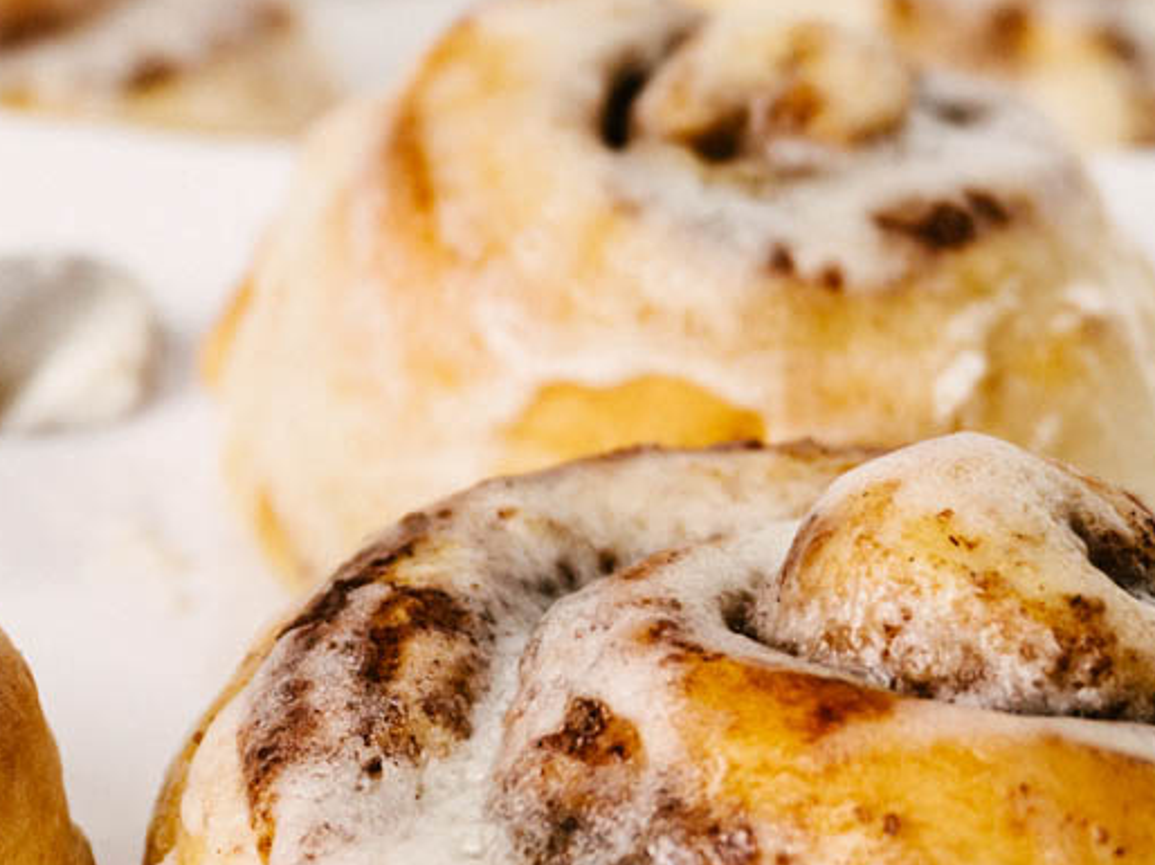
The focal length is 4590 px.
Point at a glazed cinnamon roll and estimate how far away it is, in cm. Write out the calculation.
Location: (679, 272)
Opposite edges: (243, 288), (1133, 248)
Span in the image = sqrt((1133 - 243)^2 + (288 - 248)^2) = 891 px
Physical span: about 7.6 cm
Distance from the camera = focal length * physical span / span in the image = 4590 * 7.6 / 891 = 39.2 cm
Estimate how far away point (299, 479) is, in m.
0.399
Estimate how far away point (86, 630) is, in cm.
39.5
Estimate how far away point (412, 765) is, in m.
0.323
